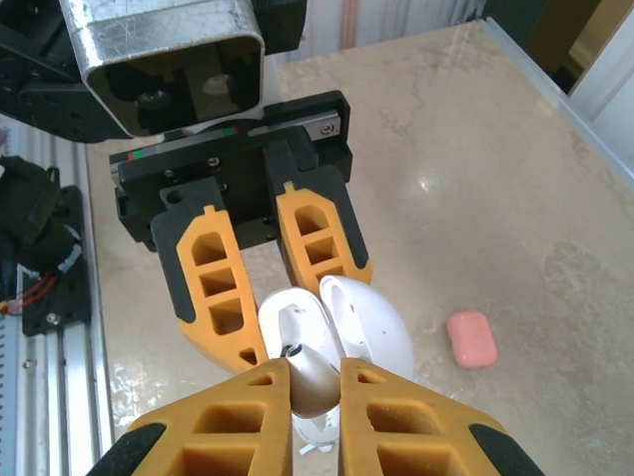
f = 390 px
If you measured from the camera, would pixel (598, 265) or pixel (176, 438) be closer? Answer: pixel (176, 438)
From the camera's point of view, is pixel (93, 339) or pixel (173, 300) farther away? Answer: pixel (93, 339)
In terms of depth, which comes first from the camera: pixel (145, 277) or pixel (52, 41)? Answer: pixel (52, 41)
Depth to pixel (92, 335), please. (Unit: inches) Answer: 17.3
